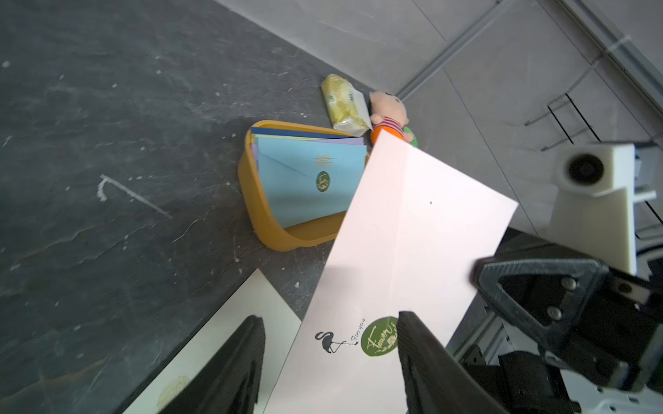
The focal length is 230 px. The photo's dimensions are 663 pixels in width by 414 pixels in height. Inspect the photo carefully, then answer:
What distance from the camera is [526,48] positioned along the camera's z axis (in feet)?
2.07

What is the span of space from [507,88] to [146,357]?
0.91m

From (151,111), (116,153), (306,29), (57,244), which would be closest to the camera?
(57,244)

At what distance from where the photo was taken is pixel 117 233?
21.1 cm

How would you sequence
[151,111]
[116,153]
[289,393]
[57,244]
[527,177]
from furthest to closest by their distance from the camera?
1. [527,177]
2. [151,111]
3. [116,153]
4. [57,244]
5. [289,393]

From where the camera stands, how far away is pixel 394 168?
0.12 m

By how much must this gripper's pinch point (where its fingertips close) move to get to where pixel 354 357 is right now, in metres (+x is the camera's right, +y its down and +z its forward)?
(0.015, 0.041, 0.047)

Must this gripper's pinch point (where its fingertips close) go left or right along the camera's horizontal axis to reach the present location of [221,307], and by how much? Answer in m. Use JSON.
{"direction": "left", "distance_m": 0.111}

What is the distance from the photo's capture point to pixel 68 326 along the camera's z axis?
17.1 centimetres

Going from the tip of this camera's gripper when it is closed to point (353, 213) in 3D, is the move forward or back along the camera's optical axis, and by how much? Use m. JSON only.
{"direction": "forward", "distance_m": 0.028}

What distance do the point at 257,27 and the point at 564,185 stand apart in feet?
1.85

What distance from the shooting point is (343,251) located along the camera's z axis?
12.6 cm

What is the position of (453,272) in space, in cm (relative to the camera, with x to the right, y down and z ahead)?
(7.7, 4.3, 14.4)

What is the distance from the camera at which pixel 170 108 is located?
293 mm

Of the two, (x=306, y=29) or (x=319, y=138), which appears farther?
(x=306, y=29)

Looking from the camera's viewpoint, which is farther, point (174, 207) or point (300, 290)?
point (300, 290)

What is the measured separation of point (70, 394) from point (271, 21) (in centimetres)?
62.0

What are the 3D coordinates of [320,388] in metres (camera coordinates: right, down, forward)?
(-0.006, 0.109, 0.142)

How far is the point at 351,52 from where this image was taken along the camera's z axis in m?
0.67

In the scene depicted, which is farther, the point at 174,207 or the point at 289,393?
the point at 174,207

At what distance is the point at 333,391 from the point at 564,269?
6.21 inches

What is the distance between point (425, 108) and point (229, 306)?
839mm

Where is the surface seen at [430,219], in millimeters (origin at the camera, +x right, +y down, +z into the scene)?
(58, 11, 134)

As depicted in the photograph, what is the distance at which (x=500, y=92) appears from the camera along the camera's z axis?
67.2cm

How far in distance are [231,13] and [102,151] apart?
0.37m

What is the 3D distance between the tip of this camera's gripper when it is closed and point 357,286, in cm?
4.1

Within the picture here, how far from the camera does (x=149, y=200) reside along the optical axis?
0.778 ft
